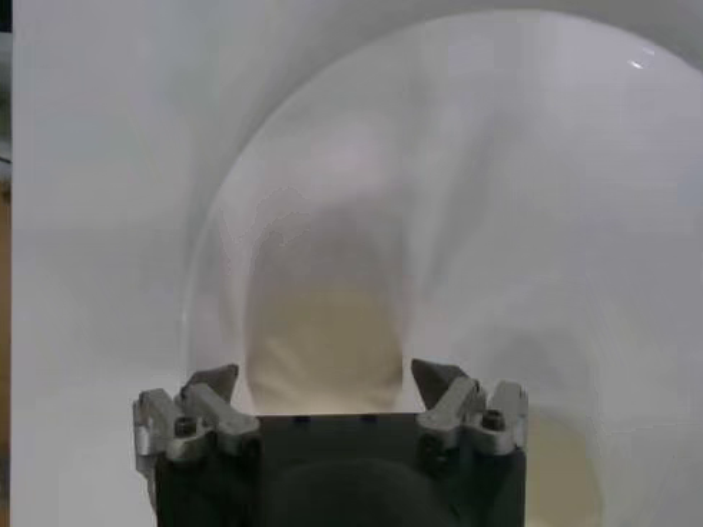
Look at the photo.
What's the depth of point column 234, row 479 in this frame in inches? No need to be exact. Number only. -> 5
Distance of point column 686, row 162 from the lens in inches? No need to be exact. Number only. -> 10
Work out how far point column 83, row 334 is from the camera's viewpoint. [inches] No need to be exact. Number only. -> 10
Find the real distance, not the image one, between point column 46, row 191 and point column 365, row 148. [inches] No need to be exact. Number only. -> 7
So how much further back is point column 5, row 380 than point column 93, row 93, then in inches? No need to be exact. Number only. -> 29
How far back from the lens is point column 365, row 148 in inches? No need to be exact. Number only. -> 10
For this image, determine the depth of point column 46, row 191. [inches] No need to be exact. Number only. -> 10
Judging from the image, how far is point column 686, row 162 from point column 234, row 479 in inches? No need to be exact. Number only. -> 10
